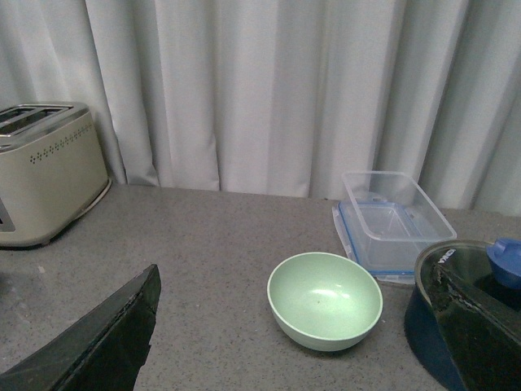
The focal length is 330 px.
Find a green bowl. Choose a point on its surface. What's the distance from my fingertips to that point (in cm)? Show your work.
Where the fingertips would meet: pixel (286, 272), depth ≈ 10.0 cm
Green bowl: pixel (325, 300), depth ≈ 43.3 cm
Ahead = object depth − fingertip depth = 43.3 − 10.0 = 33.3 cm
Right of the fingertips ≈ 7.8 cm
Down from the fingertips ≈ 11.3 cm
Total distance = √(ahead² + right² + down²) = √(33.3² + 7.8² + 11.3²) = 36.0 cm
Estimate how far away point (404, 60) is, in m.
0.55
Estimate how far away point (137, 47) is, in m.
0.58
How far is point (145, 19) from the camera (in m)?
0.56
